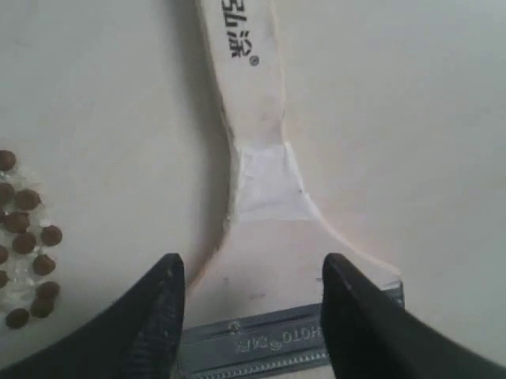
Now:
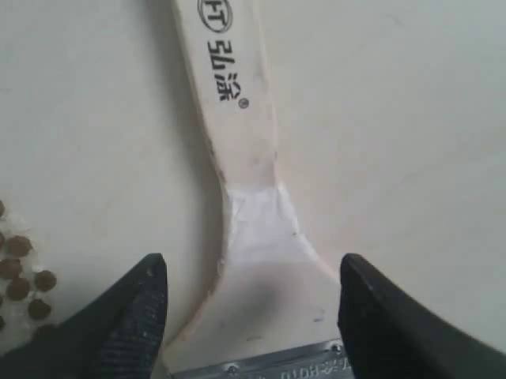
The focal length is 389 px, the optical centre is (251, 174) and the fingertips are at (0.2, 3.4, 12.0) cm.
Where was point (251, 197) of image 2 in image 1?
[259, 153]
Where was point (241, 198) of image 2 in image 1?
[249, 154]
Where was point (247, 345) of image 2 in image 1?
[251, 303]
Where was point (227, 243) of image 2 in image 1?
[234, 199]
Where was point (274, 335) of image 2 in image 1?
[277, 293]
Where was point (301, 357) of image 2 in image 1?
[303, 316]
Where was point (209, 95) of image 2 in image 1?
[221, 51]
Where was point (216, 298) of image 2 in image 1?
[221, 255]
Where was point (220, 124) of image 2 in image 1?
[231, 80]
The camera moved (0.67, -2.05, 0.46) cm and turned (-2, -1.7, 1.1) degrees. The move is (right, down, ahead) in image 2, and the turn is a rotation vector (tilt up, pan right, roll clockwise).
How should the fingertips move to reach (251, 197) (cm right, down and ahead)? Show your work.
In image 1: (259, 153)
Lens distortion: small
With the camera's turn undone = (259, 153) rotated by (2, 1.7, -1.1) degrees = (270, 139)
Parallax in y = 139 - 197 = -58 px
Pixels from centre = 139 - 174 = -35 px
Depth = (focal length * move down - pixels from centre * move ahead) / parallax = (389 * (-2.05) - (-35) * 0.46) / (-58) = (-797.45 - (-16.1)) / (-58) = -781.35 / (-58) = 13.5 cm
Right of the camera = (x - centre x) * depth / focal length = (251 - 251) * 13.5 / 389 = 0.0 cm
Down from the camera = (y - centre y) * depth / focal length = (197 - 174) * 13.5 / 389 = 0.8 cm
From the fingertips = (right, down, depth) - fingertips = (0.0, 0.8, 13.5) - (0.2, 3.4, 12.0) = (-0.2, -2.6, 1.5) cm
Between the fingers? no
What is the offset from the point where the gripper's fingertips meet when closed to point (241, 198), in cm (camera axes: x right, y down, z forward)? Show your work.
In image 1: (249, 154)
Lens distortion: small
With the camera's turn undone = (249, 154) rotated by (2, 1.7, -1.1) degrees = (260, 140)
Parallax in y = 140 - 198 = -58 px
Pixels from centre = 140 - 174 = -34 px
Depth = (focal length * move down - pixels from centre * move ahead) / parallax = (389 * (-2.05) - (-34) * 0.46) / (-58) = (-797.45 - (-15.64)) / (-58) = -781.81 / (-58) = 13.5 cm
Right of the camera = (x - centre x) * depth / focal length = (241 - 251) * 13.5 / 389 = -0.3 cm
Down from the camera = (y - centre y) * depth / focal length = (198 - 174) * 13.5 / 389 = 0.8 cm
From the fingertips = (right, down, depth) - fingertips = (-0.3, 0.8, 13.5) - (0.2, 3.4, 12.0) = (-0.5, -2.6, 1.5) cm
Between the fingers? no
